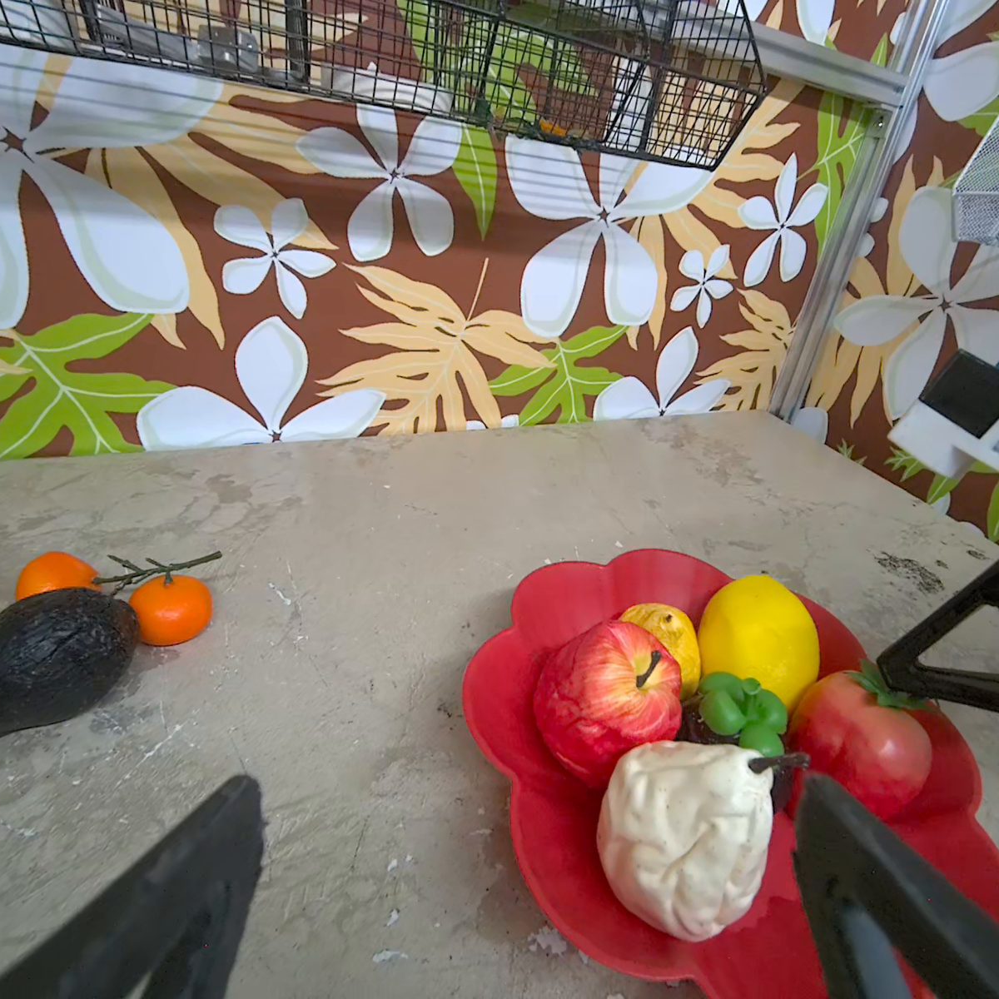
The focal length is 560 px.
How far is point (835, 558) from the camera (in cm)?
51.5
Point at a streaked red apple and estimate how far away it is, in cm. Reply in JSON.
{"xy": [608, 705], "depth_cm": 25.1}
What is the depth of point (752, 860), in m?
0.202
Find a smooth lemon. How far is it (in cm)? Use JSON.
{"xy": [757, 629], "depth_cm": 31.6}
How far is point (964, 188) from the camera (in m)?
0.528
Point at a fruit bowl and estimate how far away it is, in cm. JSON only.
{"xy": [762, 959], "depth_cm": 22.3}
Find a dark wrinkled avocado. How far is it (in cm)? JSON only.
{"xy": [47, 657], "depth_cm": 25.7}
